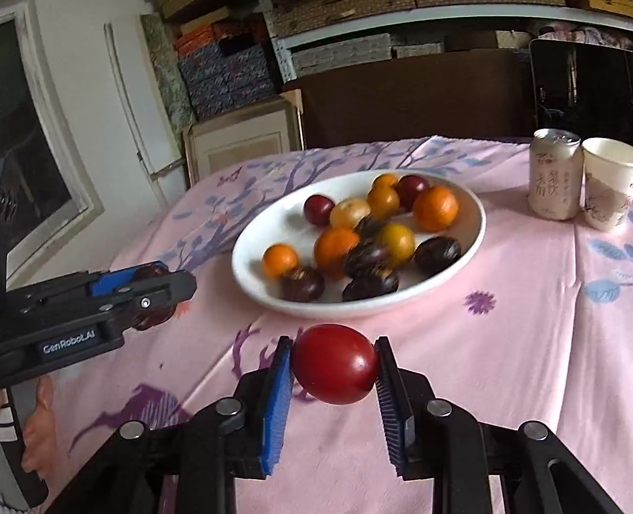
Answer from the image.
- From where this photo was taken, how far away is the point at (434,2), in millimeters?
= 789
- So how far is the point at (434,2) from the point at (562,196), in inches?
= 37.6
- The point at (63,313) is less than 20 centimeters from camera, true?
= Yes
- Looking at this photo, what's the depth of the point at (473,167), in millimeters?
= 428
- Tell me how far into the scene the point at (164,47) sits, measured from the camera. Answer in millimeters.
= 1275
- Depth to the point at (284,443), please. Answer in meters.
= 0.187
